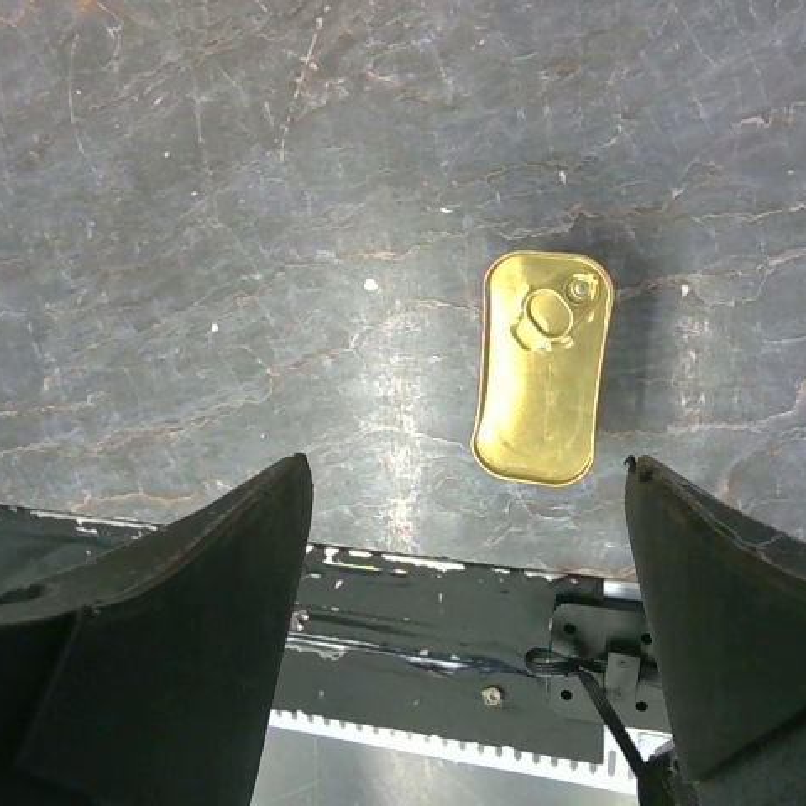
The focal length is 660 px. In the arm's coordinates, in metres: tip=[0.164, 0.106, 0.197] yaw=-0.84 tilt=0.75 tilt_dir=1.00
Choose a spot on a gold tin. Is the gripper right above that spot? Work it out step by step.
Gold tin: at (546, 298)
Going straight down, the gripper lands at: (546, 389)
Offset right in the picture ~ -0.001 m
Offset up in the picture ~ 0.040 m
Picture right, in the arm's axes = (cos(yaw), sin(yaw)) = (cos(-0.84), sin(-0.84)) = (0.667, -0.745)
Picture up, in the arm's axes = (-sin(yaw), cos(yaw)) = (0.745, 0.667)
Move = offset right * picture right + offset up * picture up = -0.001 * (0.667, -0.745) + 0.040 * (0.745, 0.667) = (0.029, 0.027) m
New position = tip + move = (0.164, 0.106) + (0.029, 0.027) = (0.193, 0.133) m
Length of the move = sqrt(0.029**2 + 0.027**2) = 0.040 m
Lined up (within 0.02 m)? 0.040 >= 0.02, so no
